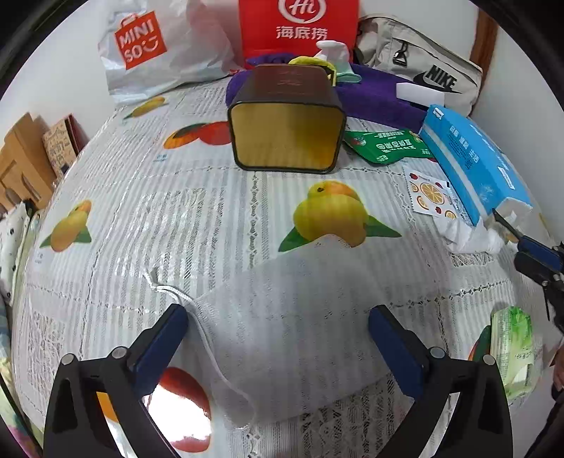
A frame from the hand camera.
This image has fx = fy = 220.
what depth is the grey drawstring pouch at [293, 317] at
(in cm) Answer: Looks like 11.0cm.
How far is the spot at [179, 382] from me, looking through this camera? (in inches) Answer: Depth: 3.5in.
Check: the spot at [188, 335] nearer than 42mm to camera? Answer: no
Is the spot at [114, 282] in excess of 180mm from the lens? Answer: no
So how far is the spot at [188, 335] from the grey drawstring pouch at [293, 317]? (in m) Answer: Roughly 0.058m in a straight line.
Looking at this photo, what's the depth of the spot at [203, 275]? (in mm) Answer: Approximately 122mm.
